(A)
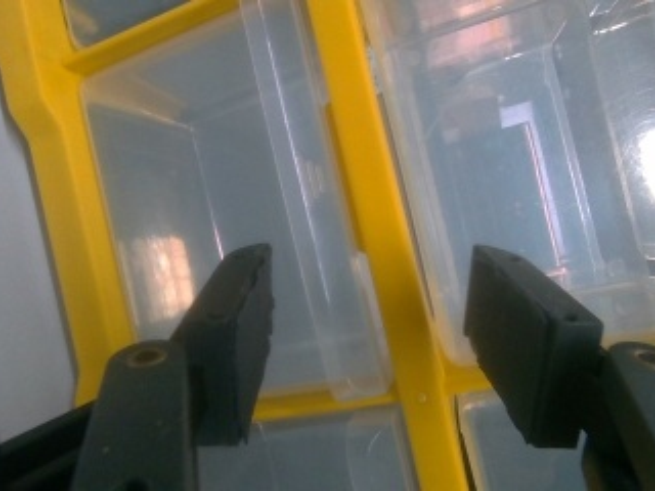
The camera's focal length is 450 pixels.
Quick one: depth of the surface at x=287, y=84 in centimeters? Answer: 12.0
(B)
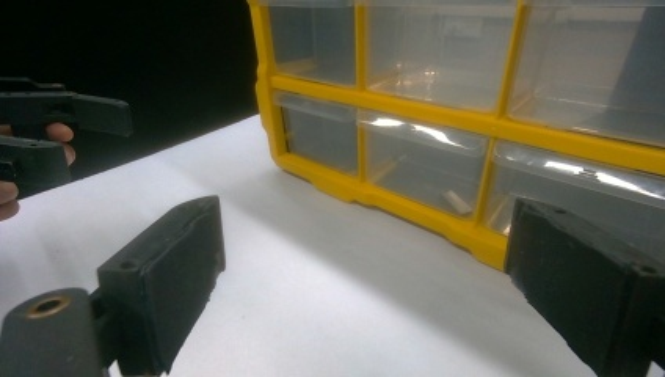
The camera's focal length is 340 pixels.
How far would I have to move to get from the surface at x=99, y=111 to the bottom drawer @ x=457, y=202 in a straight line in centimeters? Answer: 29.2
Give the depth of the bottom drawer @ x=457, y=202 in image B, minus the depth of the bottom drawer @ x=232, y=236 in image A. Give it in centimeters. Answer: 15.5
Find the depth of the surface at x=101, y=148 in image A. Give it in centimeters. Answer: 14.9
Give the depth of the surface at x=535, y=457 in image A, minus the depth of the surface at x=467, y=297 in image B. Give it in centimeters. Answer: -15.3
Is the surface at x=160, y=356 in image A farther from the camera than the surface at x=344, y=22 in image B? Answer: no
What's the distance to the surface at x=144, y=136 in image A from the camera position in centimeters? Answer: 14.6
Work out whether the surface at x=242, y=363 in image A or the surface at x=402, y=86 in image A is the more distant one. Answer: surface at x=402, y=86 in image A
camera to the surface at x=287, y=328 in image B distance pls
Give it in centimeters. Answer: 24.4
